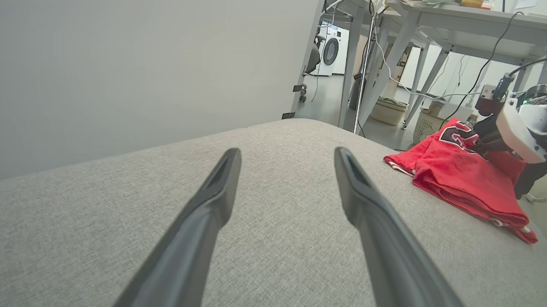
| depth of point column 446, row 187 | 31.8 cm. |
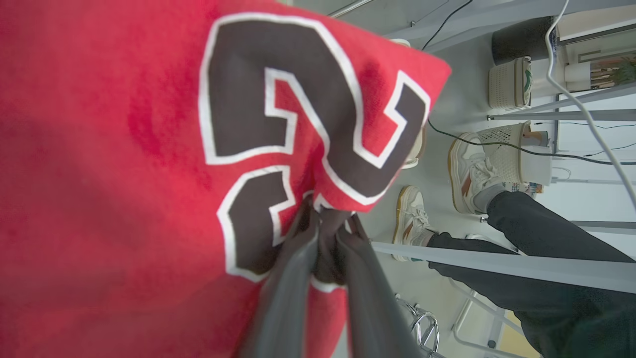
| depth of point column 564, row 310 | 49.0 cm. |
